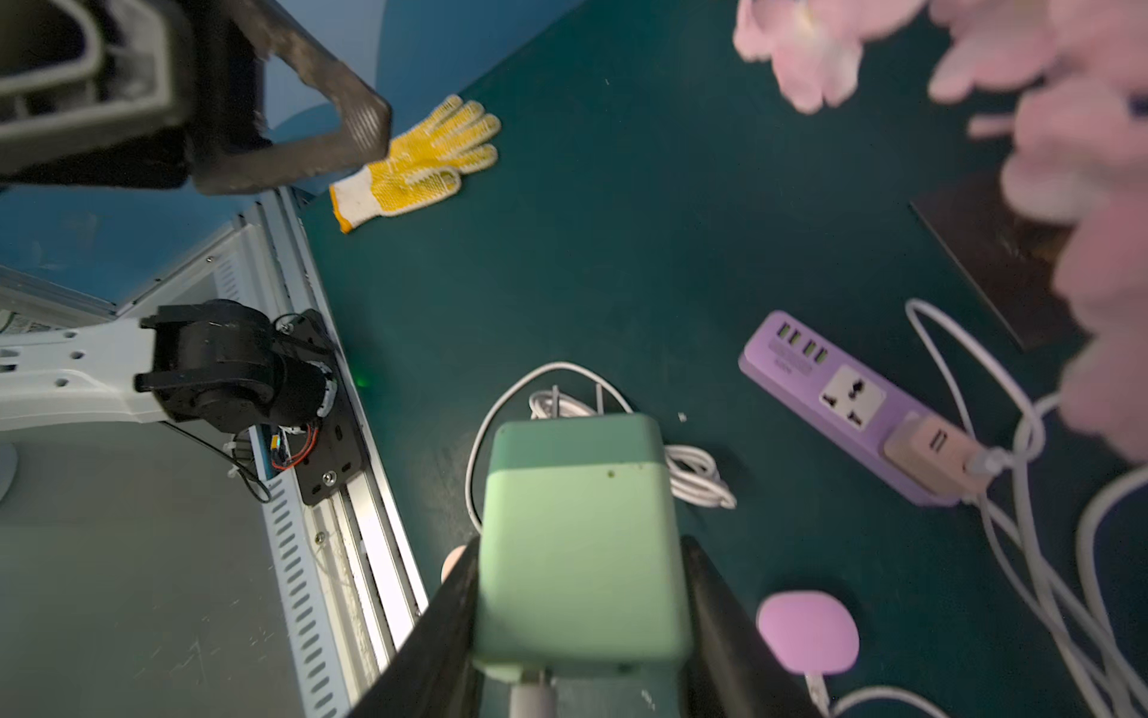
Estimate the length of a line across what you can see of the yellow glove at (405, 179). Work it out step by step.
Actual size ~ 24.0 cm
Edges: (341, 228), (492, 114)
Size in pixels = sqrt((492 - 341)**2 + (228 - 114)**2) = 189 px
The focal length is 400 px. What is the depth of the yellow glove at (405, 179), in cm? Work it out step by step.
Depth = focal length * actual size / size in pixels = 400 * 24.0 / 189 = 50.8 cm
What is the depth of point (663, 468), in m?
0.087
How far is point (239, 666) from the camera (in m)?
0.365
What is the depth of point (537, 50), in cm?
56.2
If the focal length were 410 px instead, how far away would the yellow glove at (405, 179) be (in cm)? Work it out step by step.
Depth = focal length * actual size / size in pixels = 410 * 24.0 / 189 = 52.1 cm
